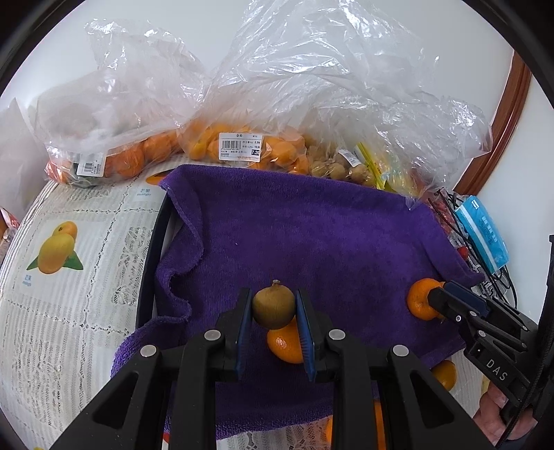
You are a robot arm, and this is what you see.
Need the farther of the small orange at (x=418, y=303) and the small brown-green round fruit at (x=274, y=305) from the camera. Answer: The small orange.
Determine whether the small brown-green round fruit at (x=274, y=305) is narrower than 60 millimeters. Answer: Yes.
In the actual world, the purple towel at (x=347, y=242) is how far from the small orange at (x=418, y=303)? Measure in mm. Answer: 98 millimeters.
